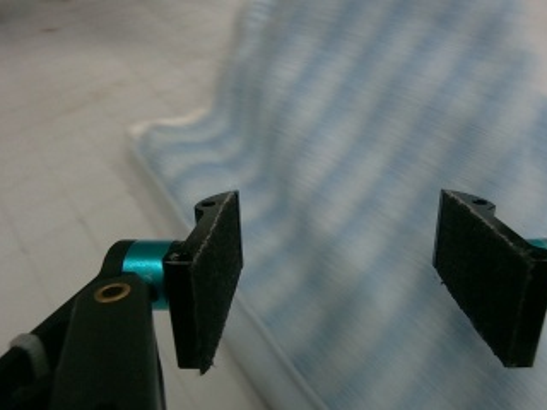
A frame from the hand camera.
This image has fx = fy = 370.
> Please give distance of the point at (214,99) from the towel at (383,146). Tell me briefly.
0.102 m or so.
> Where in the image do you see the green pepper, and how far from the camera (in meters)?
The camera can't see the green pepper from here.
